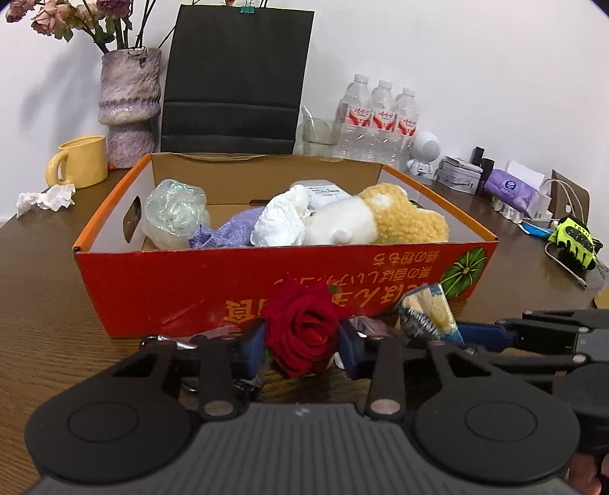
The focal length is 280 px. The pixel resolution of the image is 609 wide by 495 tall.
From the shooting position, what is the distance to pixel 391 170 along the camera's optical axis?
381 millimetres

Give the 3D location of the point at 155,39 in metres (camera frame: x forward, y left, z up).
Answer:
(0.414, 0.314, 0.460)

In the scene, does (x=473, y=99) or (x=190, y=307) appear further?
(x=473, y=99)

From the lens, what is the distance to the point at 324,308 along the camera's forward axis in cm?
14.3

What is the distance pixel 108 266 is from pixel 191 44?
0.456 meters

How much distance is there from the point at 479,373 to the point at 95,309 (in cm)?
19.9

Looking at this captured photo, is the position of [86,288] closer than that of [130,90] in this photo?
Yes

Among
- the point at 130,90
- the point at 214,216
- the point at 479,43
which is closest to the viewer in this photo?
the point at 214,216

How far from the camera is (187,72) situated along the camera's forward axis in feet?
1.303

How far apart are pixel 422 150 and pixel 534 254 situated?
0.361 metres

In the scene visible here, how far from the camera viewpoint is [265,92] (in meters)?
0.448

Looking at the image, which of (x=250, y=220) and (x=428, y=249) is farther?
(x=250, y=220)

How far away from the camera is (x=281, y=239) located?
21.6cm

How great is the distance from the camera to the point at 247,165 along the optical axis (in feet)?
1.127

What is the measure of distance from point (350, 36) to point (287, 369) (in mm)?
669

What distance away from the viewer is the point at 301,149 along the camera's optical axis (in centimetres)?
60.2

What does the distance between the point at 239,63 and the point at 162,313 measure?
17.83 inches

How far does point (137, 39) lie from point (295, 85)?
315 millimetres

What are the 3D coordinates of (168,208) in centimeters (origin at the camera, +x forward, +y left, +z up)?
(22.6, 11.7, 4.0)

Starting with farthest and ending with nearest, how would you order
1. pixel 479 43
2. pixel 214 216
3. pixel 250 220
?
1. pixel 479 43
2. pixel 214 216
3. pixel 250 220

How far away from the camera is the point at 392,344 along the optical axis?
0.095 meters

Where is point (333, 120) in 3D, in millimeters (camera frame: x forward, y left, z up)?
(606, -72, 311)

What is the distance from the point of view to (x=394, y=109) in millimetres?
577
